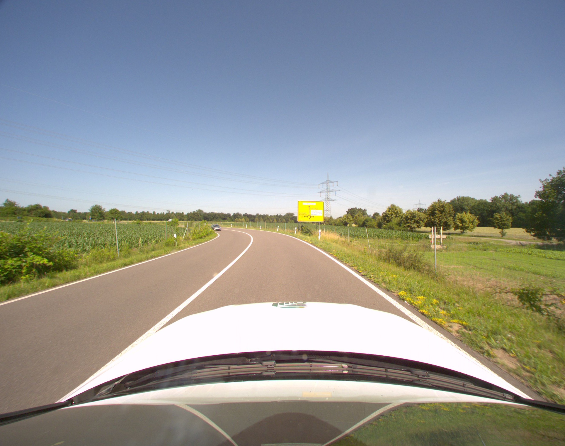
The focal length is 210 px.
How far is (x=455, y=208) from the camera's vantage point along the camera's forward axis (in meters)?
39.9

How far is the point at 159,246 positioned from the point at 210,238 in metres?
8.85

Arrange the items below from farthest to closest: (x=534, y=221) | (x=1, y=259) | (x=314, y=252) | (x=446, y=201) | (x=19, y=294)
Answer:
(x=446, y=201) > (x=534, y=221) > (x=314, y=252) > (x=1, y=259) > (x=19, y=294)

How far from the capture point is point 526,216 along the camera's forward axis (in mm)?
22249

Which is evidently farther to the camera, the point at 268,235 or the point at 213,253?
the point at 268,235

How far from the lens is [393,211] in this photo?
191ft

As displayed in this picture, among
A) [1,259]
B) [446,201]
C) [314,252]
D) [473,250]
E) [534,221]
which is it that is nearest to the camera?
[1,259]

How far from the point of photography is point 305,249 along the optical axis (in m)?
12.3

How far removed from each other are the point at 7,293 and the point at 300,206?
23.7m

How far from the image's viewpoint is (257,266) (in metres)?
7.59

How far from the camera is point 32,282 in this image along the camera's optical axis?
19.5ft

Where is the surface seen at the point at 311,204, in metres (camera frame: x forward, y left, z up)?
(27.05, -3.20, 2.21)

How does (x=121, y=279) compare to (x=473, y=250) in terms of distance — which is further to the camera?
(x=473, y=250)

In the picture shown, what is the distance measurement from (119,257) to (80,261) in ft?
6.20

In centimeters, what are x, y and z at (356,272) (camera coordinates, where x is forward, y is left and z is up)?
(636, -212, -152)

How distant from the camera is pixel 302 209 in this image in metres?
26.9

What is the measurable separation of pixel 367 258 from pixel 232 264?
584 centimetres

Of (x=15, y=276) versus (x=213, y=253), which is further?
(x=213, y=253)

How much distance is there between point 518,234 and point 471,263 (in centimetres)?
4531

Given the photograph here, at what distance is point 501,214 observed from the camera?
4159cm

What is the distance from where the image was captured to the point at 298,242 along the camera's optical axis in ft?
53.7

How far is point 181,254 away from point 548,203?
108 feet

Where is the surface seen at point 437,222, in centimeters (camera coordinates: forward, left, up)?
(3988, -2845, -7)
